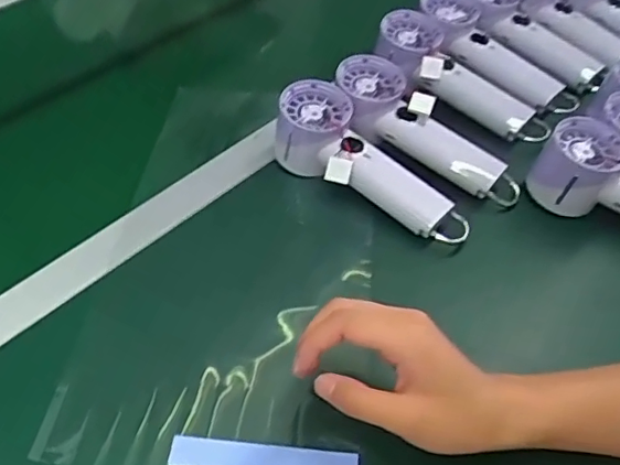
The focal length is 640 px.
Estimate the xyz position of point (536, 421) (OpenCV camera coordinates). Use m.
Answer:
(0.131, 0.110, 0.371)

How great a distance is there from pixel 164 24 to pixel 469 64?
82.0cm

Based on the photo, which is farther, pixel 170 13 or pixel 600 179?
pixel 170 13

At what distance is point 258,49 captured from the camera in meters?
1.357

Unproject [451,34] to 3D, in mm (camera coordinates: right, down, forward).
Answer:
(143, -199, 645)

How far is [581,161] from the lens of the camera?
0.525 meters

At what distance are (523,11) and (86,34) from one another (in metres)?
0.946

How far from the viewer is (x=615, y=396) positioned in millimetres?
383

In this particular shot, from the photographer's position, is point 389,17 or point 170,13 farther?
point 170,13

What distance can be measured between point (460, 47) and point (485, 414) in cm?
41.4

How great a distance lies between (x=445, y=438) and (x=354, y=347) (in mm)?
71

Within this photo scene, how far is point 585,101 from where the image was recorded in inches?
25.27

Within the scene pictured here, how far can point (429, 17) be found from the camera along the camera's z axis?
2.131 ft

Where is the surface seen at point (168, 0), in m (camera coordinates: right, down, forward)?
(-0.270, -0.442, 1.220)

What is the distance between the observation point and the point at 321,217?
21.20 inches

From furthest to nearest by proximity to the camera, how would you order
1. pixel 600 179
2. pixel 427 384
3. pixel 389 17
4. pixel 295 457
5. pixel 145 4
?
1. pixel 145 4
2. pixel 389 17
3. pixel 600 179
4. pixel 295 457
5. pixel 427 384

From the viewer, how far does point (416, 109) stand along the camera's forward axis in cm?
56.8

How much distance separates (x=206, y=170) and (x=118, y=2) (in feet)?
2.692

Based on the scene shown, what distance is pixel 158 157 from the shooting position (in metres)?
0.765

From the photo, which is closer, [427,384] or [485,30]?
[427,384]

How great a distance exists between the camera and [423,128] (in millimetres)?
575

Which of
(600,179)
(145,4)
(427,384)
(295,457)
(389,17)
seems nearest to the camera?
(427,384)

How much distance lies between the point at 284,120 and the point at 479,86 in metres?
0.213
